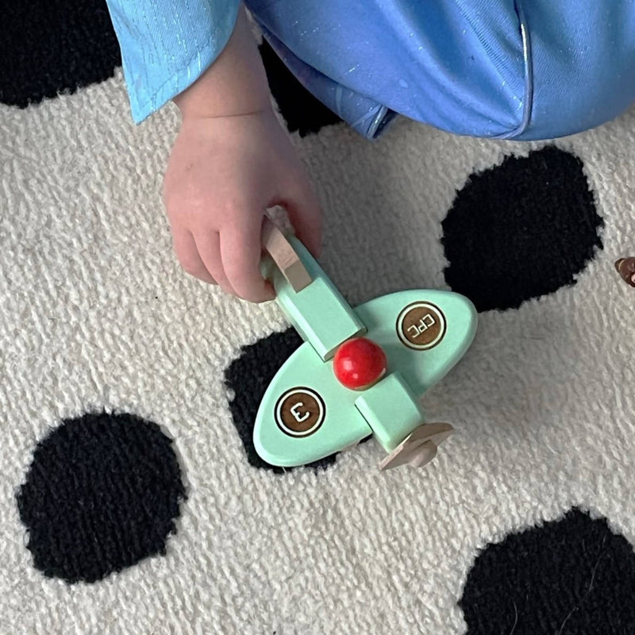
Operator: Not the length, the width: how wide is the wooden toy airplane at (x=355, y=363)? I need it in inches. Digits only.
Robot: 5.4
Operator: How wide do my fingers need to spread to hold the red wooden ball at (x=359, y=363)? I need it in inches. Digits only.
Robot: 1.0
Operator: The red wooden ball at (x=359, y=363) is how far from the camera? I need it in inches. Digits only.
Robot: 23.3
